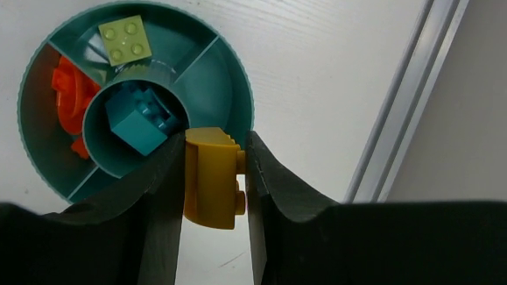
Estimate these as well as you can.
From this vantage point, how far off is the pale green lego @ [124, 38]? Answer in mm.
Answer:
255
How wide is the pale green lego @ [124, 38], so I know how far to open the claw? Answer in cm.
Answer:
3.2
